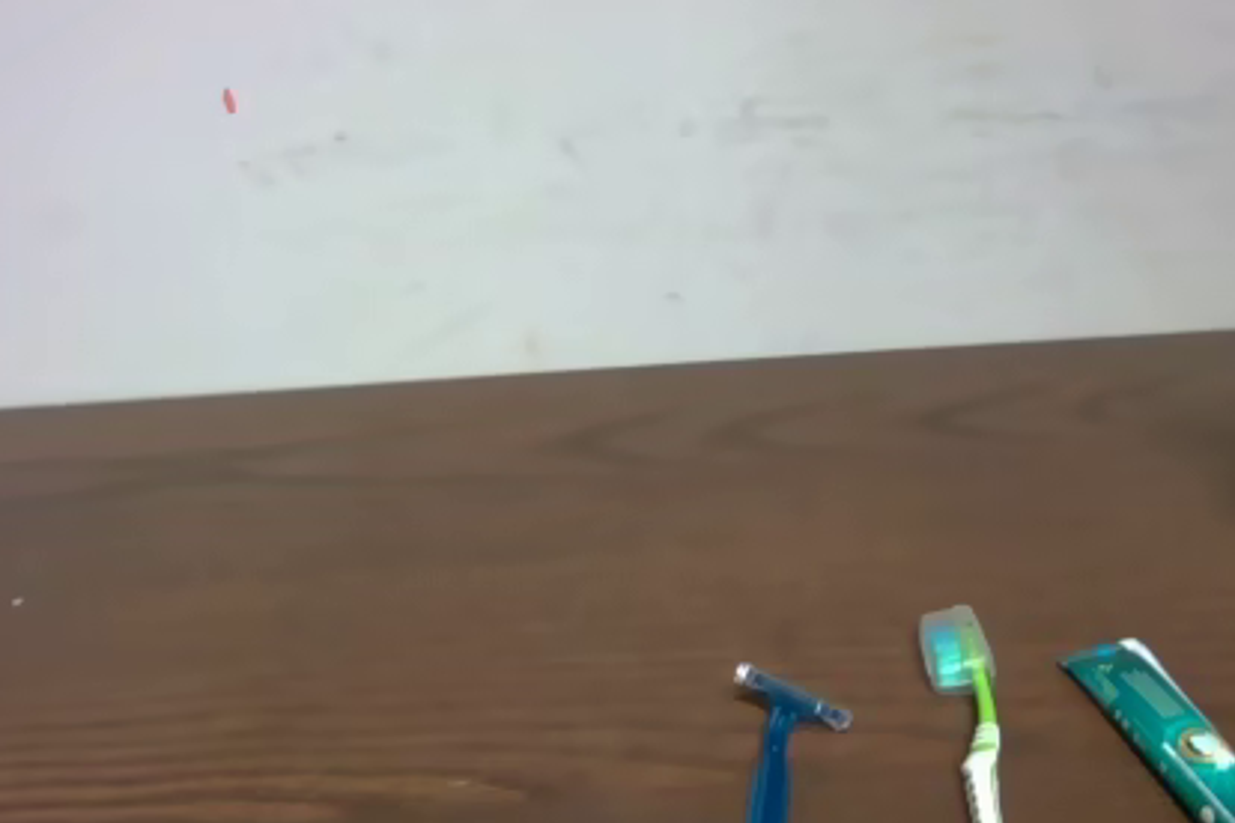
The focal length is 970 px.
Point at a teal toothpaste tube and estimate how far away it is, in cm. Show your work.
Pixel: (1206, 779)
Opposite edges: (1146, 762), (1204, 715)
Size in the image = sqrt((1204 - 1146)^2 + (762 - 715)^2) = 75 px
True size ≈ 2.5 cm
Distance = focal length * true size / size in the image = 970 * 2.5 / 75 = 32.3 cm
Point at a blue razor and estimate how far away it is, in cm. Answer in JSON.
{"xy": [797, 708], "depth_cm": 34.9}
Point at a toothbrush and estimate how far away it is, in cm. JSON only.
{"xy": [956, 651], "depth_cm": 35.8}
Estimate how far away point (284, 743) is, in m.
0.346
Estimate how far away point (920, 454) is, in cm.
51.1
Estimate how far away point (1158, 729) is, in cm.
32.3
